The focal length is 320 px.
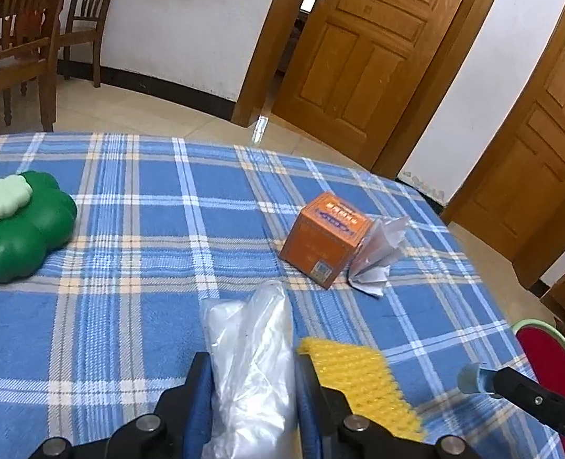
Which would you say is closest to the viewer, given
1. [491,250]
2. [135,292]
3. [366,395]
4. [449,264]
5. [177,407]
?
[177,407]

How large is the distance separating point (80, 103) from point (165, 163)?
5.720 feet

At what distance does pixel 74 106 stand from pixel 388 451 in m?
1.99

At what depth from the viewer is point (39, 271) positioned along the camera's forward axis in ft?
0.51

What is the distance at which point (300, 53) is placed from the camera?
1857 millimetres

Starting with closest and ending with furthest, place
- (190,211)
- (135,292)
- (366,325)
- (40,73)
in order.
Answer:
(135,292)
(366,325)
(190,211)
(40,73)

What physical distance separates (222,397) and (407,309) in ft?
0.65

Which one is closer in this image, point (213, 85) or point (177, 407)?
point (177, 407)

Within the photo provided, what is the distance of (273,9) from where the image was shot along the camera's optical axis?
138.7 cm

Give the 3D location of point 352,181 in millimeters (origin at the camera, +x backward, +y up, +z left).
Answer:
(-391, 60, -87)

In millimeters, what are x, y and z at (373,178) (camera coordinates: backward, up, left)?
(-426, 72, -123)

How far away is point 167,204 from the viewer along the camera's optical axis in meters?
0.24

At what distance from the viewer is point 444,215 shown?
1.78m

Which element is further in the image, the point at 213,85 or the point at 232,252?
the point at 213,85

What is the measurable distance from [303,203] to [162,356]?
0.655ft

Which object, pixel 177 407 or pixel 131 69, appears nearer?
pixel 177 407

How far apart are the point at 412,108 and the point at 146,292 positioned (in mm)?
1789

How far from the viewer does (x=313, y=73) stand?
1883 mm

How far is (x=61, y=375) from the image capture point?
4.66 inches

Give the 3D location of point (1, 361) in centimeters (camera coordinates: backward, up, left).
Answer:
(-10.7, -6.1, 14.3)

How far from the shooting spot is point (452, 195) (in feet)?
5.60

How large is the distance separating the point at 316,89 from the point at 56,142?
6.247 feet

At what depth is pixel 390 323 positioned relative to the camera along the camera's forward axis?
22.8 cm
